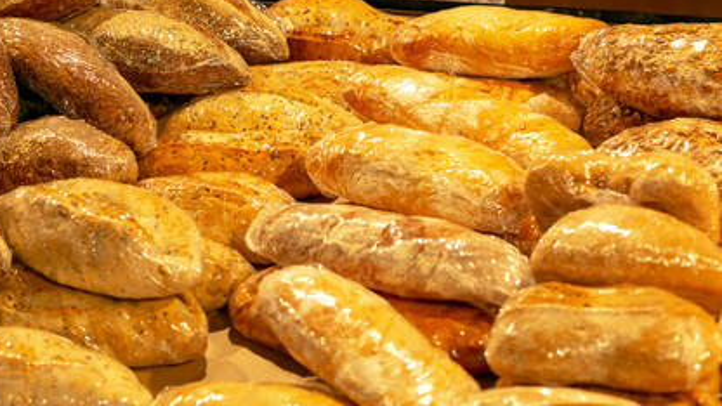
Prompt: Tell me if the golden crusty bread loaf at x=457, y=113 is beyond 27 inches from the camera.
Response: Yes

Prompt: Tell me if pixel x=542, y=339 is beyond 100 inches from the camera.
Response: No

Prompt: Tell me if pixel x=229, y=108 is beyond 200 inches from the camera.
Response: No

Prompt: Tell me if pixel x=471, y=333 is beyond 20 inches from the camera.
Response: Yes

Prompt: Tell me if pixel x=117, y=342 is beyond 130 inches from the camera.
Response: No

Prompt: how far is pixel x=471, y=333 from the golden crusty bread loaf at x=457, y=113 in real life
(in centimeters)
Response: Roughly 41 centimeters

